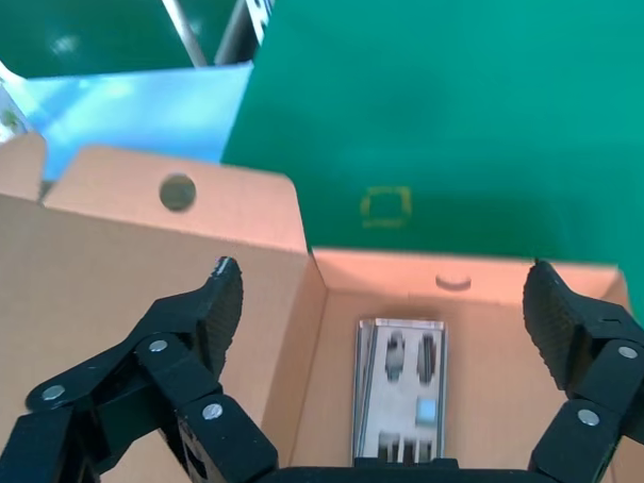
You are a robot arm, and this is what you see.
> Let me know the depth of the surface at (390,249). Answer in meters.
Approximately 0.322 m.
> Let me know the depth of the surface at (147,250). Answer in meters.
Approximately 0.267 m.
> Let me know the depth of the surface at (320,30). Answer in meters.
Approximately 0.484 m.
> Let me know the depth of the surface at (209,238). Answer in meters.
Approximately 0.266 m.
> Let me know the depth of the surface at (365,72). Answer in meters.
Approximately 0.436 m.
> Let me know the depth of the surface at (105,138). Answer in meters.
Approximately 0.671 m.
